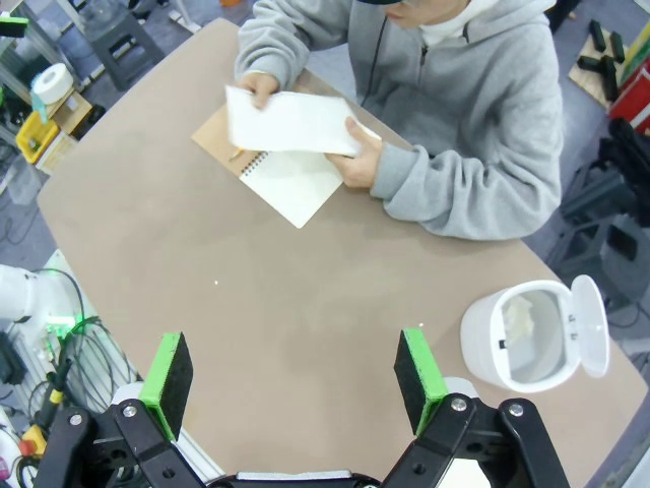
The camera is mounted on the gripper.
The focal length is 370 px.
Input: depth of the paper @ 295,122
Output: Roughly 53.4 cm.
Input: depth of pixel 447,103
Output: Roughly 61.5 cm.
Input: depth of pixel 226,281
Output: Roughly 57.0 cm.
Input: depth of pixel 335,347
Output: Roughly 53.4 cm.
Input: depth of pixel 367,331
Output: Roughly 53.4 cm.
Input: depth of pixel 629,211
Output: Roughly 106.4 cm.
